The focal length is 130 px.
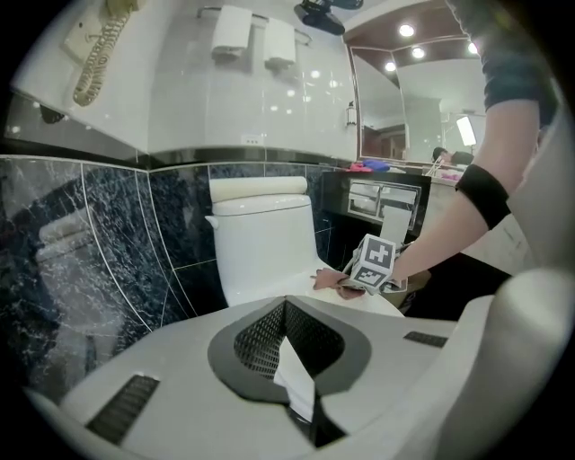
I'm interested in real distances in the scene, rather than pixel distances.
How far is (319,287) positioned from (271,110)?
0.73 m

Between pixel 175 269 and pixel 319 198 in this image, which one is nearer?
pixel 175 269

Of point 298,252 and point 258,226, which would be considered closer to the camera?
point 258,226

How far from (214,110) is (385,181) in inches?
28.41

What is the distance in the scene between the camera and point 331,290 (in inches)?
15.50

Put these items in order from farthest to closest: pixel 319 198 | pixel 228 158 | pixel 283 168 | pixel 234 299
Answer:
pixel 319 198 → pixel 283 168 → pixel 228 158 → pixel 234 299

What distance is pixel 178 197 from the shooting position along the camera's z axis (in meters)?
0.42

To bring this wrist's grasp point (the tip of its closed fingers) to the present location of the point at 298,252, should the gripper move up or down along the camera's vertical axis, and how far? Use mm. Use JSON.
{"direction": "down", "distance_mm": 36}

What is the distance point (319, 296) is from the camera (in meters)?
0.38

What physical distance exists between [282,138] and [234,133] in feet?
0.71

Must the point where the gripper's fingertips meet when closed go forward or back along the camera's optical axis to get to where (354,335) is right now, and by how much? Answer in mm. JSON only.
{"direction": "back", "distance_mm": 58}

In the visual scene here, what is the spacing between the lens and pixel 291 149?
0.59m

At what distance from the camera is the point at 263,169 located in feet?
1.84

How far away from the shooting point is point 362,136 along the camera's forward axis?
0.79m

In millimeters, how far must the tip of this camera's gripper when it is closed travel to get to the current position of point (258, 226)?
316

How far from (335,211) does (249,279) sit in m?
0.56

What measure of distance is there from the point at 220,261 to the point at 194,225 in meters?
0.19

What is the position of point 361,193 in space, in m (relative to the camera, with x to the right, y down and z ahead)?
(0.349, -0.159, 0.565)

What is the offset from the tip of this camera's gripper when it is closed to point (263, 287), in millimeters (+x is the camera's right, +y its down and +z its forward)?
(-83, 154, 336)

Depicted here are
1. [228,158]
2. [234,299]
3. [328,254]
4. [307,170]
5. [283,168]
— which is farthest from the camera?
[328,254]

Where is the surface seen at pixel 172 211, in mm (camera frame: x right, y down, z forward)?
(-422, -63, 423)

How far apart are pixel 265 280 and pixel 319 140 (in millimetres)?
739

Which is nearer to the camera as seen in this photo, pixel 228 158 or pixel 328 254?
pixel 228 158

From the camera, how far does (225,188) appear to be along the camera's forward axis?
1.466 ft

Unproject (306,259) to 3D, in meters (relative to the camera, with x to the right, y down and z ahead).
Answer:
(0.086, 0.125, 0.537)

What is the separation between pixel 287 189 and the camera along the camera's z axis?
570mm

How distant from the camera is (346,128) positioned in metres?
0.72
